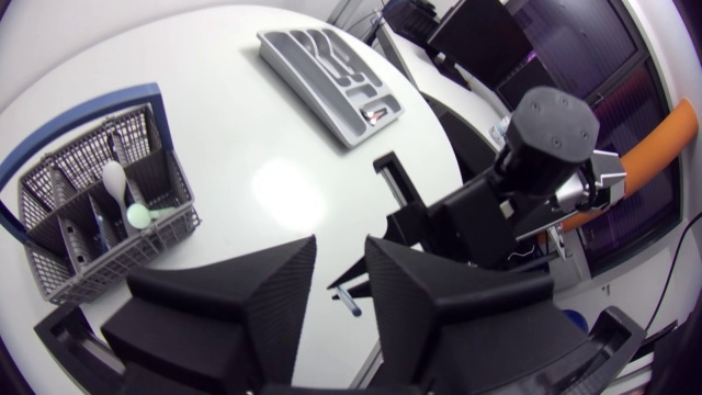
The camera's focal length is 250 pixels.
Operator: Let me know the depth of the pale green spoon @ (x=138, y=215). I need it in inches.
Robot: Around 6.6 in.
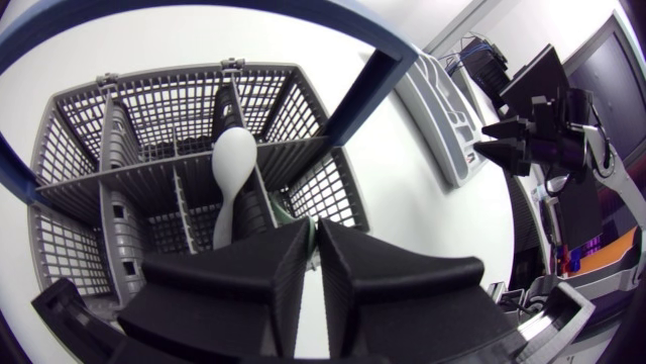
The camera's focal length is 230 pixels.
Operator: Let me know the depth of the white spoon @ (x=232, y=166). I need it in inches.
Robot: Around 4.9 in.
